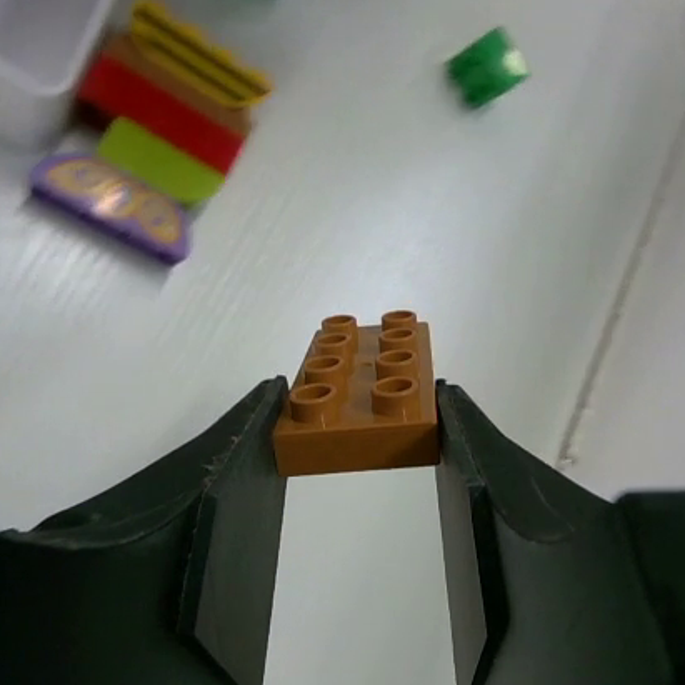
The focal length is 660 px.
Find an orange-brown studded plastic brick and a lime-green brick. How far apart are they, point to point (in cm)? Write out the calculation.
Orange-brown studded plastic brick: at (360, 409), depth: about 13.2 cm
Lime-green brick: at (130, 149), depth: about 25.2 cm
Offset in the image plane: about 12.7 cm
Depth offset = 25.2 - 13.2 = 12.0 cm
Total distance = sqrt(offset in the image plane^2 + depth offset^2) = sqrt(12.7^2 + 12.0^2) = 17.5 cm
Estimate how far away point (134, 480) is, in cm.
9.0
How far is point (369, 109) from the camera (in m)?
0.341
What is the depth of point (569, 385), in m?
0.395
